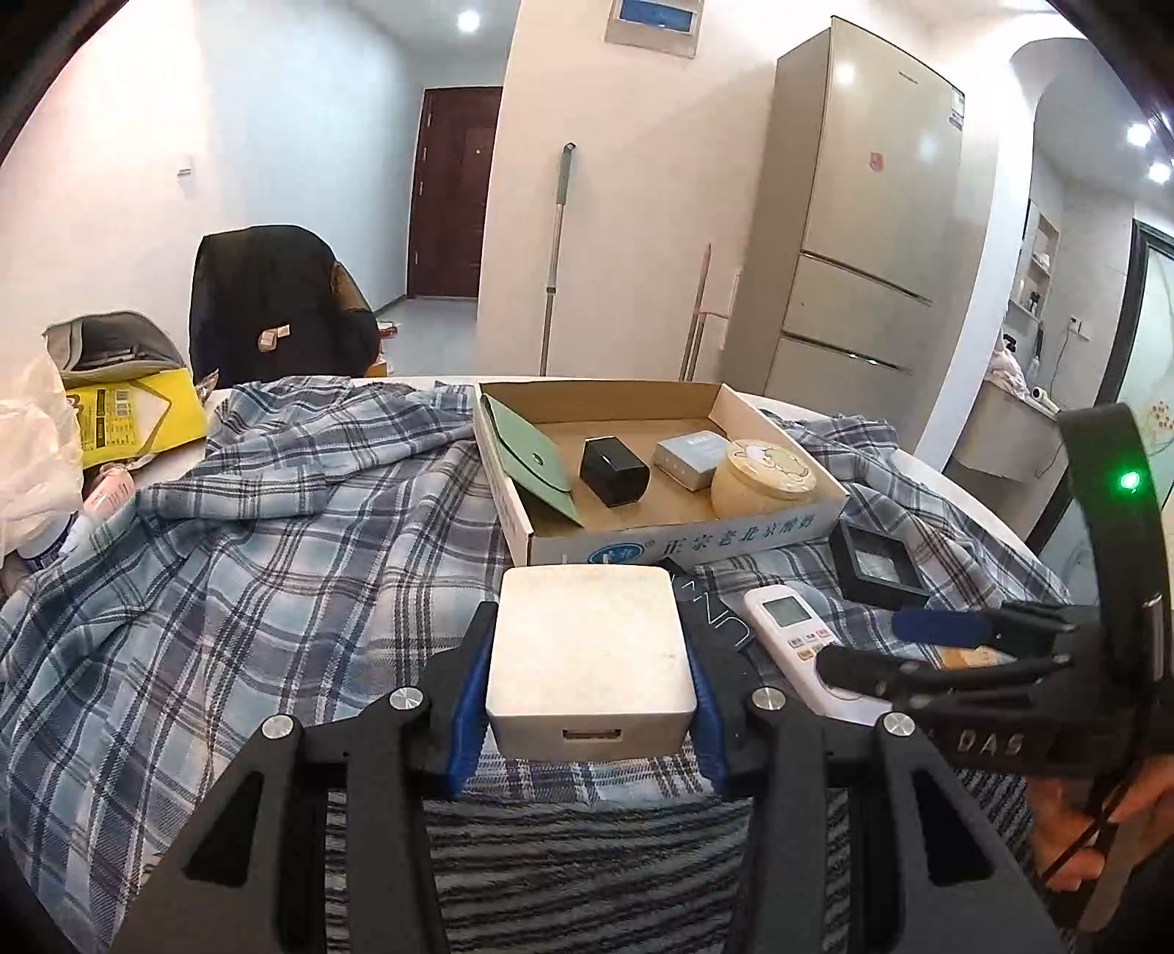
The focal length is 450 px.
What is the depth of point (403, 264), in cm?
358.7
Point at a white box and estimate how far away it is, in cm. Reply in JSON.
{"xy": [591, 654], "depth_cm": 9.5}
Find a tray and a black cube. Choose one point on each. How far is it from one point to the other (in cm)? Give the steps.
Tray: pixel (661, 547), depth ≈ 24.0 cm
Black cube: pixel (615, 470), depth ≈ 28.7 cm
Gap in the image plane ≈ 4.9 cm
Depth gap = 28.7 − 24.0 = 4.7 cm
Straight-line distance = √(gap in the image plane² + depth gap²) = √(4.9² + 4.7²) = 6.8 cm
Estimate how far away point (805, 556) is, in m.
0.285
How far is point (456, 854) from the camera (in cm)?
10.6
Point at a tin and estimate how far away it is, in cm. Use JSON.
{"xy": [764, 478], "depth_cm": 27.5}
